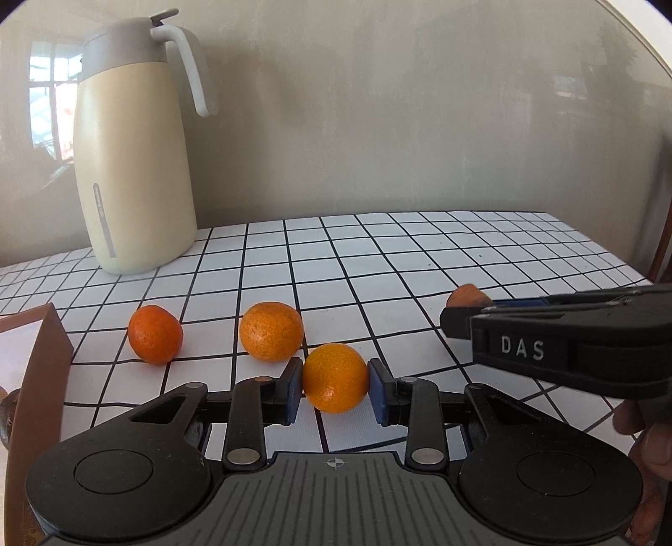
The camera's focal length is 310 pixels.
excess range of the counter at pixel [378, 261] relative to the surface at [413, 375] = 5in
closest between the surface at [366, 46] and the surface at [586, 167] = The surface at [366, 46]
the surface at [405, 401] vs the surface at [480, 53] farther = The surface at [480, 53]
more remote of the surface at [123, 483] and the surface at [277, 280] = The surface at [277, 280]
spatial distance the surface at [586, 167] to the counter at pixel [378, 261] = 23in
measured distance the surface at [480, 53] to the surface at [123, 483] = 23in
